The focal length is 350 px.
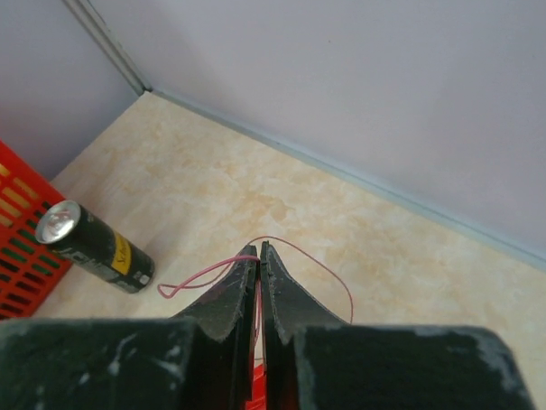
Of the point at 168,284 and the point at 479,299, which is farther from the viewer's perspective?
the point at 168,284

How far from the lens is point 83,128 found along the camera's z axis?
0.741 meters

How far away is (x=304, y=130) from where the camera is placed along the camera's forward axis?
1.561 ft

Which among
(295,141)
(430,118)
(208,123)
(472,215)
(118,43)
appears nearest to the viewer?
(430,118)

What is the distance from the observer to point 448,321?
1.106 ft

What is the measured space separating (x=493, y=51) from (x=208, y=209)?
383 mm

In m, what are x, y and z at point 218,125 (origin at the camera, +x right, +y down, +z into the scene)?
(-0.093, -0.136, 0.606)

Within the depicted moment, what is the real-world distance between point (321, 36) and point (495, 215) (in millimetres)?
243

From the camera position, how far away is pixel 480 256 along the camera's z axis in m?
0.359

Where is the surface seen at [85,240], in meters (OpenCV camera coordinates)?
(-0.202, 0.038, 0.375)

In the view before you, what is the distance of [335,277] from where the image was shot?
1.301 feet

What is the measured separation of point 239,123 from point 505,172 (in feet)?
1.312

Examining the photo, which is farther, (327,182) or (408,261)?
(327,182)

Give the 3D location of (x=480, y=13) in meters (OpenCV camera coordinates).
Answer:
(0.127, -0.117, 0.215)

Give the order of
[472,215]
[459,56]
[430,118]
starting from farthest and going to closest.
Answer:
1. [472,215]
2. [430,118]
3. [459,56]

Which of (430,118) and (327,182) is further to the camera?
(327,182)

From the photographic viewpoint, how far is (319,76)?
14.40 inches

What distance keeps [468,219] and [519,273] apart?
0.226 ft

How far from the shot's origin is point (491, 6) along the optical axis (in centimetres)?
20.9

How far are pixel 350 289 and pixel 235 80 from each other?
321 mm

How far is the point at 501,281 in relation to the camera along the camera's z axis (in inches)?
13.43

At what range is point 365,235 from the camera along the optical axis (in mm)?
412

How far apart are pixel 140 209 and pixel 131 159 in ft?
0.418
